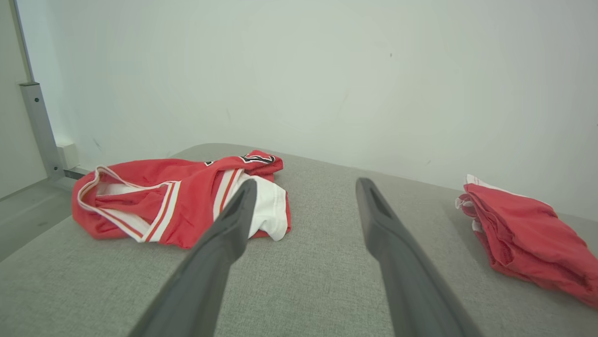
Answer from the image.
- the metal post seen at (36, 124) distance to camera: 0.688 m
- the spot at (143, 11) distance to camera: 0.636 m
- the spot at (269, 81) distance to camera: 0.651 m
